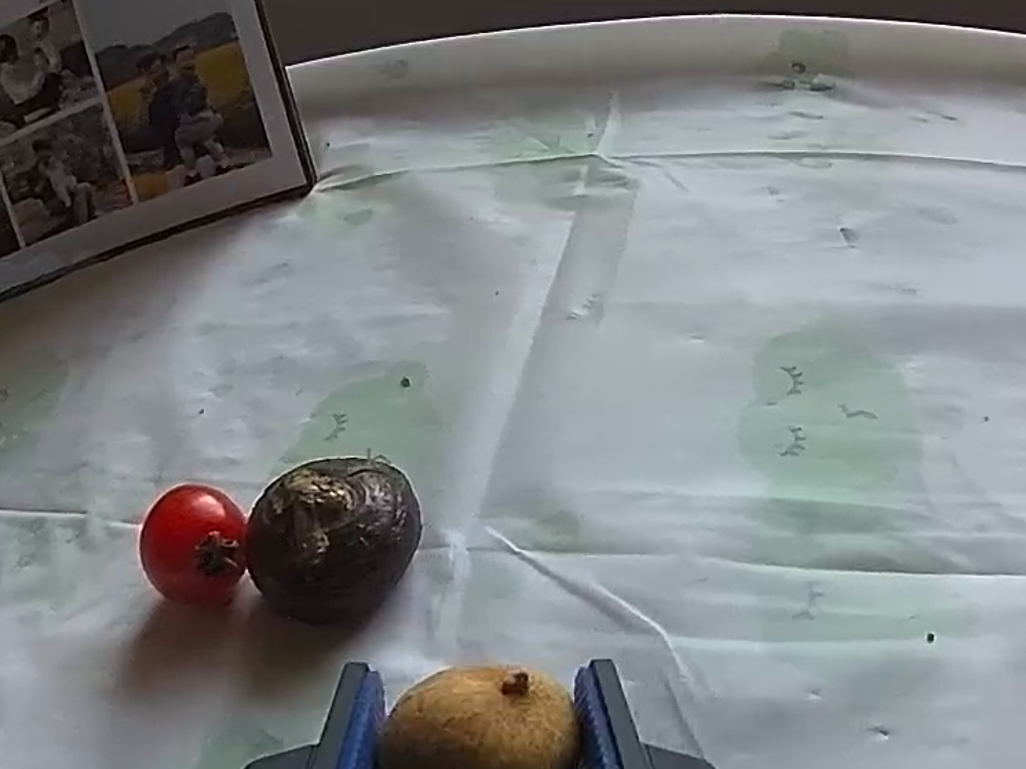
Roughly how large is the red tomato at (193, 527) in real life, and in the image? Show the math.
True span ~ 2.8 cm
Edges: (189, 604), (196, 486)
Span in the image = sqrt((196 - 189)**2 + (604 - 486)**2) = 118 px
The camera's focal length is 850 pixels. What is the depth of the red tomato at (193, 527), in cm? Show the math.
Depth = focal length * true span / span in the image = 850 * 2.8 / 118 = 20.2 cm
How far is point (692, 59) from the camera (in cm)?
34.7
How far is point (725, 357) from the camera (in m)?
0.216
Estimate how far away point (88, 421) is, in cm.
26.5
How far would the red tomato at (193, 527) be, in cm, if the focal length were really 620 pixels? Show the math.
Depth = focal length * true span / span in the image = 620 * 2.8 / 118 = 14.7 cm
